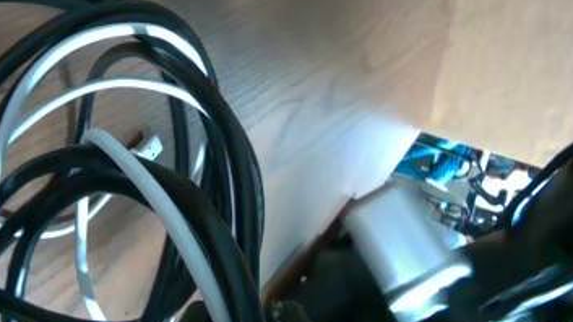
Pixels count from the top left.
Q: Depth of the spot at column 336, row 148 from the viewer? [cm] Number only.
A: 53.1
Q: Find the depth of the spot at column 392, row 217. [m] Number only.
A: 0.184
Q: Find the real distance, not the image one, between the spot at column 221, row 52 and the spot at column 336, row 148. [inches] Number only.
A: 10.4
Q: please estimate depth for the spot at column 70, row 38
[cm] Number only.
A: 14.0
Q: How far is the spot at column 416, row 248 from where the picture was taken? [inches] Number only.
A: 7.1
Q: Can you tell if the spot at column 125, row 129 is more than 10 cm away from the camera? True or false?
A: True
